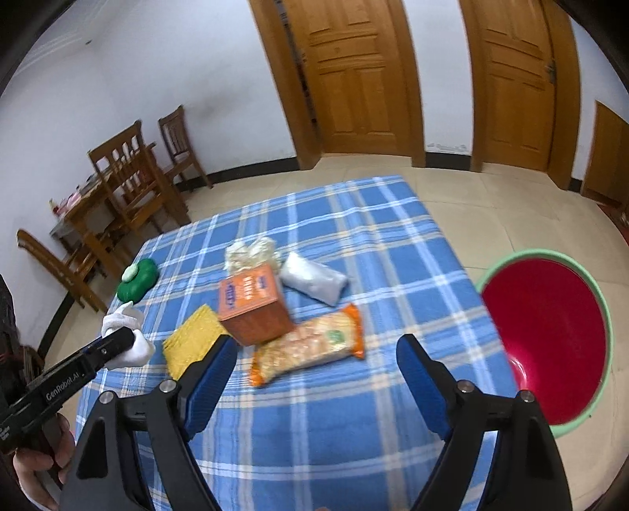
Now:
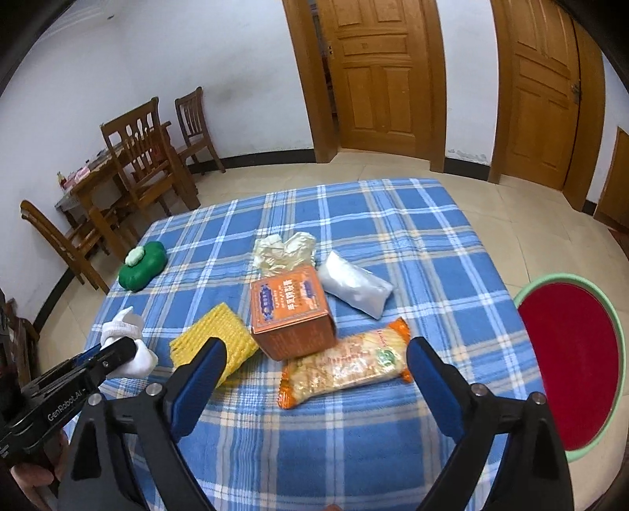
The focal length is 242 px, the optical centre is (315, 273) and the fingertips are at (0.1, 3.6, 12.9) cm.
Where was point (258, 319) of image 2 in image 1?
[223, 309]
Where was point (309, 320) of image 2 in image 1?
[262, 306]
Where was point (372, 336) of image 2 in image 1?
[324, 320]
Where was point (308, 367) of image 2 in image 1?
[272, 350]
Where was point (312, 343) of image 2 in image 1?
[272, 328]
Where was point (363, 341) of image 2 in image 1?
[317, 324]
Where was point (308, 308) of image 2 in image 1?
[261, 297]
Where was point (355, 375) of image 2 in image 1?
[309, 353]
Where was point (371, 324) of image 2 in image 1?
[328, 310]
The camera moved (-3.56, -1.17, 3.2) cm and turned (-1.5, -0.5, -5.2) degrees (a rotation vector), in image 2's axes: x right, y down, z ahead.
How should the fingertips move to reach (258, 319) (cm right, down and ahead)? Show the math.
Same point in image 1: (223, 309)
Lens distortion: too large to triangulate
Depth ≈ 14.6 cm
Right of the camera = (x − centre x) × depth / focal length = (258 − 315) × 14.6 / 242 = -3.4 cm
Down from the camera = (y − centre y) × depth / focal length = (319 − 273) × 14.6 / 242 = 2.8 cm
From the fingertips = (right, down, depth) − fingertips = (-3.4, 2.8, 14.6) − (0.1, 3.6, 12.9) = (-3.5, -0.8, 1.7) cm
Between the fingers? no
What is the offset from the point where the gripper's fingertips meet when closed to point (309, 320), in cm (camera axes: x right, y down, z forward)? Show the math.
Same point in image 1: (262, 306)
Lens distortion: small
Corrected for the turn = (262, 306) rotated by (1.5, 0.5, 5.2) degrees = (262, 295)
Shift in x = 262 − 309 = -47 px
Pixels from centre = 262 − 315 = -53 px
Depth = (focal length × move right − pixels from centre × move ahead) / shift = (242 × (-3.56) − (-53) × 3.2) / (-47) = (-861.52 − (-169.6)) / (-47) = -691.92 / (-47) = 14.7 cm
Right of the camera = (x − centre x) × depth / focal length = (309 − 315) × 14.7 / 242 = -0.4 cm
Down from the camera = (y − centre y) × depth / focal length = (320 − 273) × 14.7 / 242 = 2.9 cm
From the fingertips = (right, down, depth) − fingertips = (-0.4, 2.9, 14.7) − (0.1, 3.6, 12.9) = (-0.5, -0.7, 1.8) cm
Between the fingers? no
